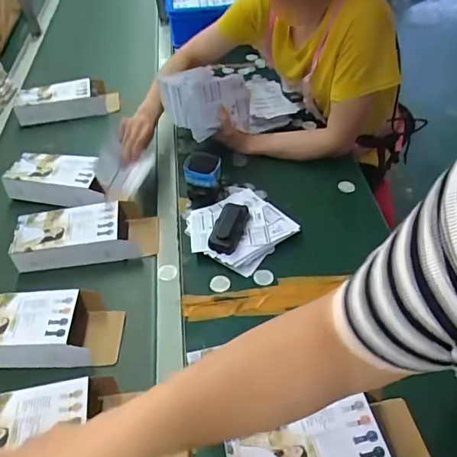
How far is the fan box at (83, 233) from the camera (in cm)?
84.0
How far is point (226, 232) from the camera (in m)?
0.801
